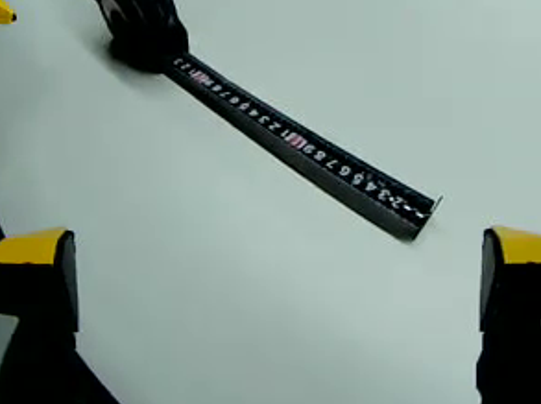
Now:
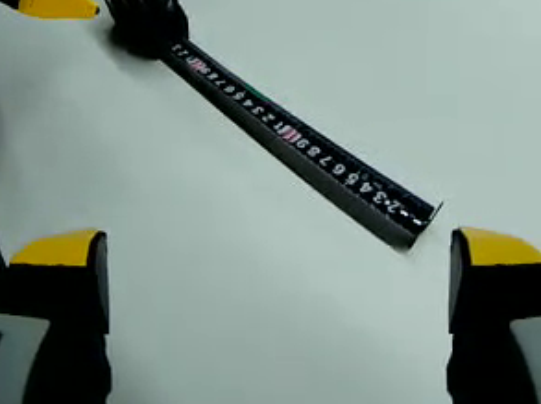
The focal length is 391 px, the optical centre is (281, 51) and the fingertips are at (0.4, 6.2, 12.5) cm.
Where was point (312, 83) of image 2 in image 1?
[309, 88]
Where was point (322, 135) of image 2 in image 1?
[326, 140]
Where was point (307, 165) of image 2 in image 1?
[315, 168]
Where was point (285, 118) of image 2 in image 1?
[290, 126]
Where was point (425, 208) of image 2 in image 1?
[426, 202]
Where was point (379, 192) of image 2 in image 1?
[383, 190]
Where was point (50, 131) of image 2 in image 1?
[59, 145]
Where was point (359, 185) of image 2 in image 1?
[364, 184]
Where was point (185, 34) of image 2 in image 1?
[186, 47]
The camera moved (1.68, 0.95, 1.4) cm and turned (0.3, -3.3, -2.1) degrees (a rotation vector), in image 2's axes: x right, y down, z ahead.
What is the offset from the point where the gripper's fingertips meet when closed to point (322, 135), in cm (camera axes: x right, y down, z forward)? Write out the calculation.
Same point in image 1: (326, 140)
Lens distortion: small
With the camera's turn undone = (326, 140) rotated by (-0.3, 3.3, 2.1) degrees = (346, 145)
Parallax in x = 346 − 322 = 24 px
Pixels from centre = 346 − 281 = 65 px
Depth = (focal length × move right − pixels from centre × move ahead) ÷ parallax = (391 × 1.68 − 65 × 1.4) ÷ 24 = (656.88 − 91) ÷ 24 = 565.88 ÷ 24 = 23.6 cm
Right of the camera = (x − centre x) × depth ÷ focal length = (322 − 281) × 23.6 ÷ 391 = 2.5 cm
Down from the camera = (y − centre y) × depth ÷ focal length = (135 − 51) × 23.6 ÷ 391 = 5.1 cm
Offset = (right, down, depth) − fingertips = (2.5, 5.1, 23.6) − (0.4, 6.2, 12.5) = (2.1, -1.1, 11.1) cm
Would the fingertips close on that exact spot? no
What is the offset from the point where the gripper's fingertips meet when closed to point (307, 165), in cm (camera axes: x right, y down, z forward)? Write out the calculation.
Same point in image 1: (315, 168)
Lens distortion: small
With the camera's turn undone = (315, 168) rotated by (-0.3, 3.3, 2.1) degrees = (333, 173)
Parallax in x = 333 − 307 = 26 px
Pixels from centre = 333 − 281 = 52 px
Depth = (focal length × move right − pixels from centre × move ahead) ÷ parallax = (391 × 1.68 − 52 × 1.4) ÷ 26 = (656.88 − 72.8) ÷ 26 = 584.08 ÷ 26 = 22.5 cm
Right of the camera ≈ 1.5 cm
Down from the camera ≈ 6.8 cm
Offset = (right, down, depth) − fingertips = (1.5, 6.8, 22.5) − (0.4, 6.2, 12.5) = (1.1, 0.6, 10.0) cm
Would the fingertips close on that exact spot? no
